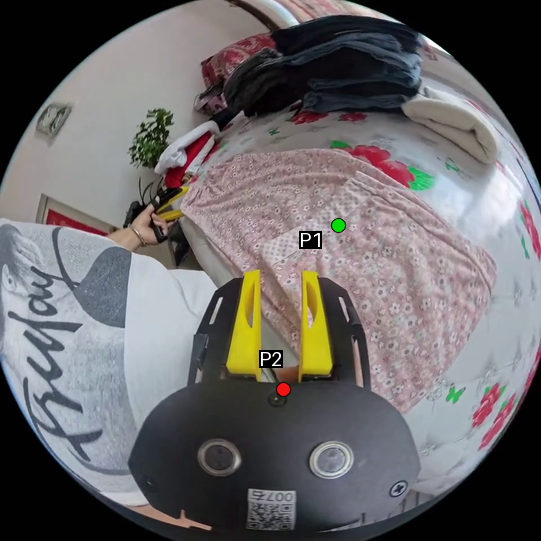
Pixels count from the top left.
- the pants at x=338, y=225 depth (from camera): 23.6cm.
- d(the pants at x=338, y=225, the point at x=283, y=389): 24.7cm.
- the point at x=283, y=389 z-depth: 4.7cm.
